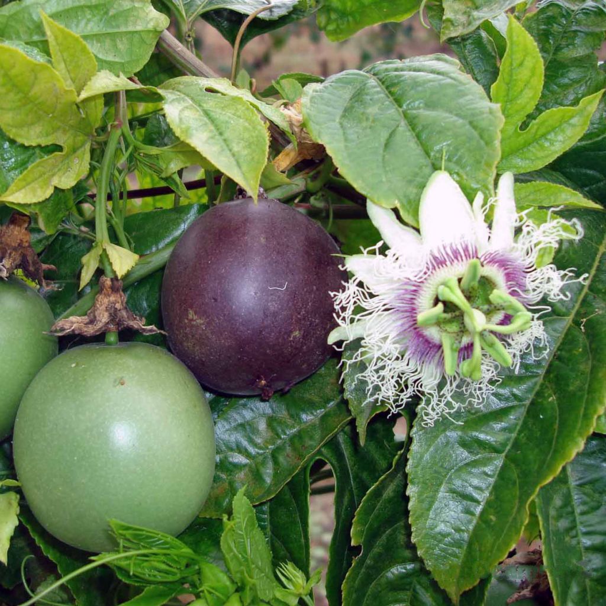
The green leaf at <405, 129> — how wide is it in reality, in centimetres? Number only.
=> 5.2
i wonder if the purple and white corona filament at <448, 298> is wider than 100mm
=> No.
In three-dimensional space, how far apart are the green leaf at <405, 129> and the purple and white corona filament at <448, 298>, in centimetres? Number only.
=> 4.7
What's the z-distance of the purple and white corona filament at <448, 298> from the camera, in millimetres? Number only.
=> 285
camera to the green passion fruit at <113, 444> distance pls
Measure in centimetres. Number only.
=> 30.2
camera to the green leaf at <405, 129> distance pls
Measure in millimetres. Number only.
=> 297
